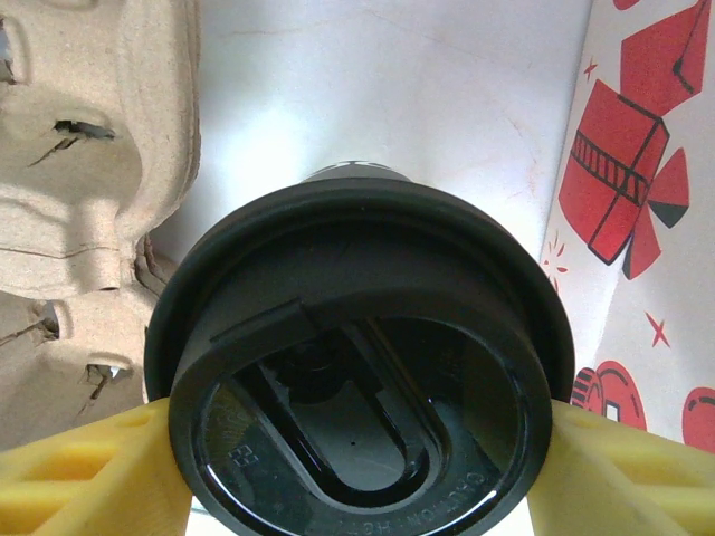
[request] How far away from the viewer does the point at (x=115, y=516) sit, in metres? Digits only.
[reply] 0.062
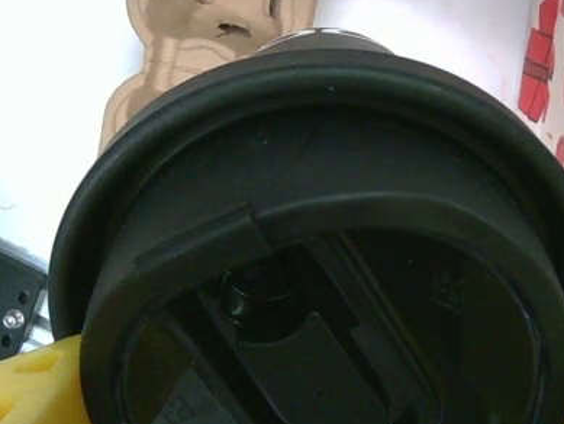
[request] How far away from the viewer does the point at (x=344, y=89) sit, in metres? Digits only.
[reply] 0.075
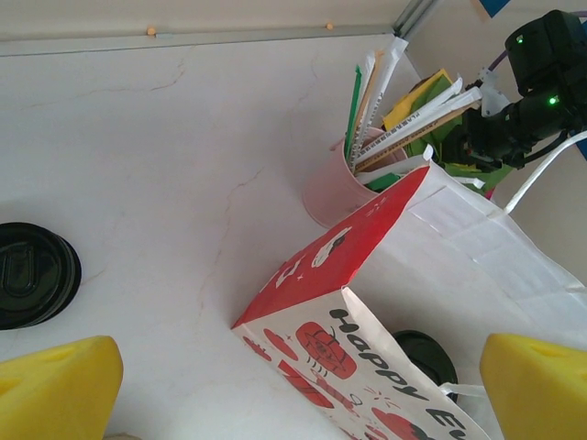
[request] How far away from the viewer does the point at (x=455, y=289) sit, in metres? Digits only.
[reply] 0.317
